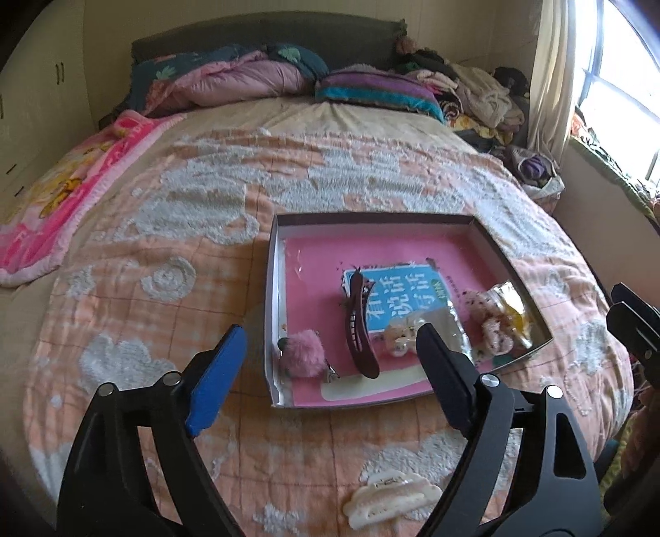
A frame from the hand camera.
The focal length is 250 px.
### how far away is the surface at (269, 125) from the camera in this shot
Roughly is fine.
Approximately 68 cm

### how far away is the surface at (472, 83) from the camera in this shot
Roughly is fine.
Approximately 120 cm

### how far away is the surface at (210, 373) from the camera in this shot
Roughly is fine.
Approximately 7 cm

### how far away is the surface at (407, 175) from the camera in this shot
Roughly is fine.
Approximately 50 cm

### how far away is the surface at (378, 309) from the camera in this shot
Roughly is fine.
Approximately 26 cm

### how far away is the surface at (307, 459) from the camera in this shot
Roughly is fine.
Approximately 16 cm

